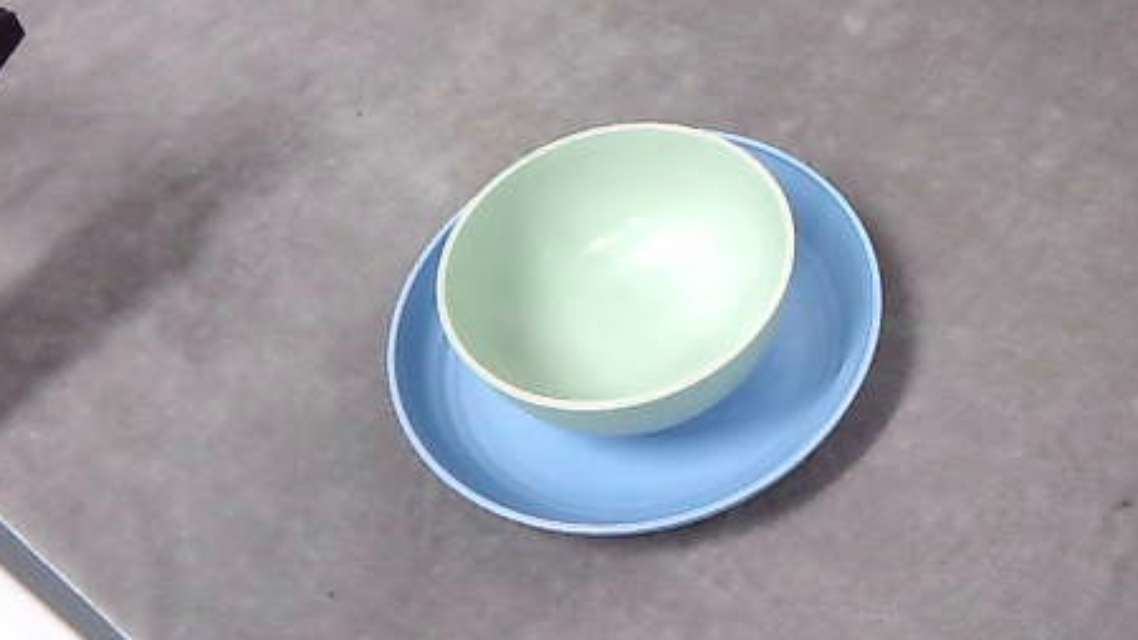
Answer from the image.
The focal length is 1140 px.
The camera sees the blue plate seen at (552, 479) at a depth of 43.6cm.
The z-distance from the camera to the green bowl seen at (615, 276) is 47.4cm.
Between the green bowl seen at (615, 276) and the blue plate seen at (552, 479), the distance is 9.5cm.
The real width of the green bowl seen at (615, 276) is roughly 13.1cm.
